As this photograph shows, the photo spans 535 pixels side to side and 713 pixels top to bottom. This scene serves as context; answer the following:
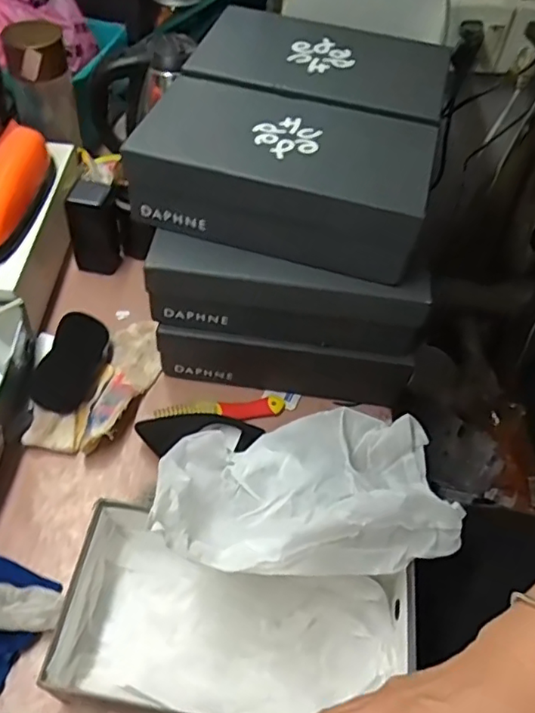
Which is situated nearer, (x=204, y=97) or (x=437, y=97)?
(x=204, y=97)

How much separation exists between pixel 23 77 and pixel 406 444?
0.68 meters

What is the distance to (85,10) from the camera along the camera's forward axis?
0.98 metres

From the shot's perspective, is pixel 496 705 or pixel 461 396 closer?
pixel 496 705

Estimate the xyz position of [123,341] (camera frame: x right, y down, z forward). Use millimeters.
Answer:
(-185, -19, 739)

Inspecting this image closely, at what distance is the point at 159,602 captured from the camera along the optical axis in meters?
0.57

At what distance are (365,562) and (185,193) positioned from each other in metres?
0.39

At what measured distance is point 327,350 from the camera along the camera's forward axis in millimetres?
669

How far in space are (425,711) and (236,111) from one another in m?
0.53

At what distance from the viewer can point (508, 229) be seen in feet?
3.23

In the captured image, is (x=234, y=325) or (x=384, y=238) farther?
(x=234, y=325)

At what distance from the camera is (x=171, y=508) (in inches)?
17.98

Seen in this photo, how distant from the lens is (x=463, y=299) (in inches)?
45.88

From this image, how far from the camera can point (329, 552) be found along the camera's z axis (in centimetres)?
49.7

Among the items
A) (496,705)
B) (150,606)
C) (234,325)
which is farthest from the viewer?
(234,325)

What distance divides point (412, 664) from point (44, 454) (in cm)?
42.5

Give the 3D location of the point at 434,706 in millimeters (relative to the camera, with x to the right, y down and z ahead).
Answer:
(85, 180, 313)

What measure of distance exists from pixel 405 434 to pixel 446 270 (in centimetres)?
54.7

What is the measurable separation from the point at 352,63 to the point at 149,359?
1.411 ft

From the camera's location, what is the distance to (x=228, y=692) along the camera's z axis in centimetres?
52.6

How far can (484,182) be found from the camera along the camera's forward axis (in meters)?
0.91

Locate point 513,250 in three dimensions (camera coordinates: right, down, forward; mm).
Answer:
(421, -183, 1019)

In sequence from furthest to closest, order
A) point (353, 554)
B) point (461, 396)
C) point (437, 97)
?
point (461, 396) > point (437, 97) > point (353, 554)
